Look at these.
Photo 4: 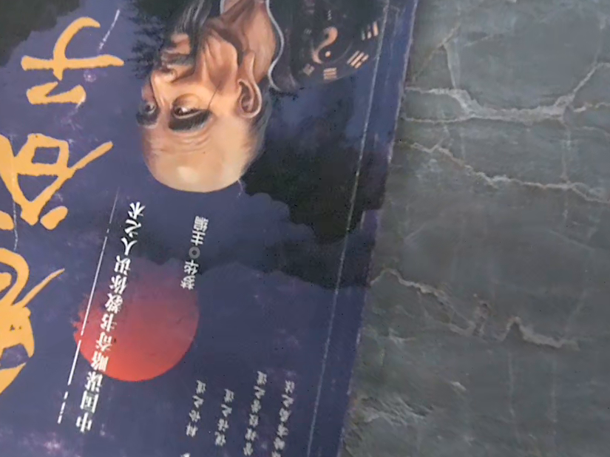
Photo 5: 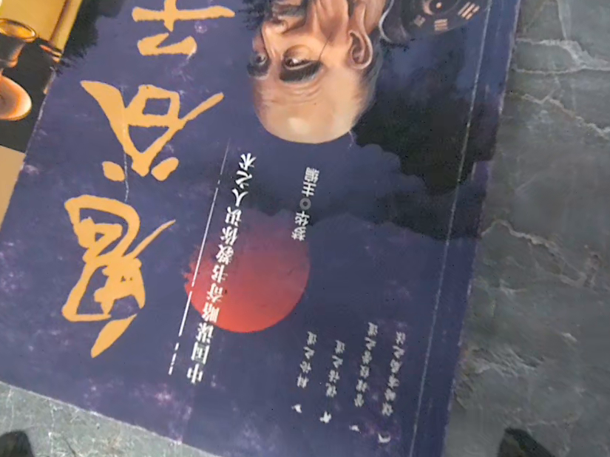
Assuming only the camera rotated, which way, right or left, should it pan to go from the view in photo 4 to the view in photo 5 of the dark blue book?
Left
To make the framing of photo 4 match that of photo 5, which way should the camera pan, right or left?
Left
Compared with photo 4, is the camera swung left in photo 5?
Yes
